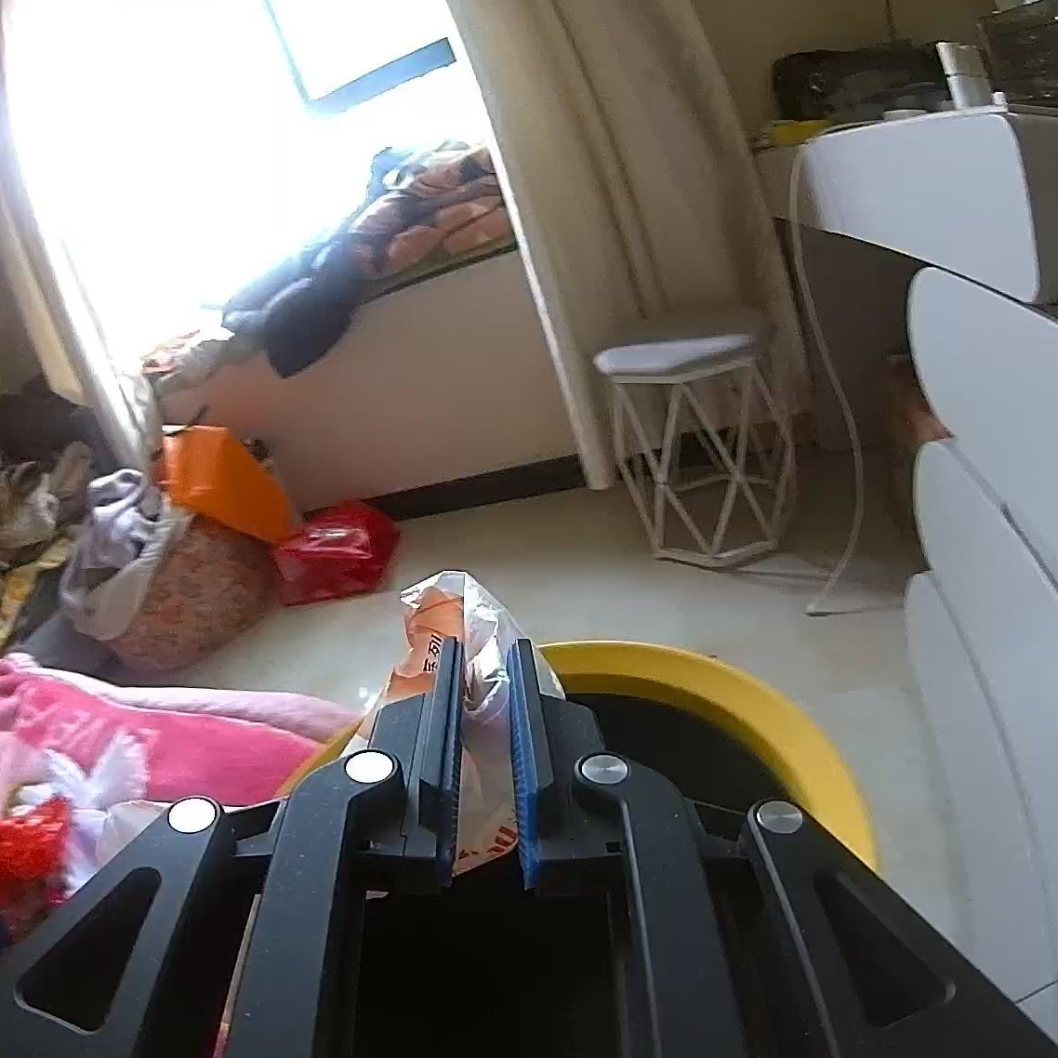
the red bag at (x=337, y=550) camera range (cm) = 148.5
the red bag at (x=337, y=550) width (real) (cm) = 36.0
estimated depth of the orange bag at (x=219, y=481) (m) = 1.440
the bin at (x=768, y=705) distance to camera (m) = 0.209
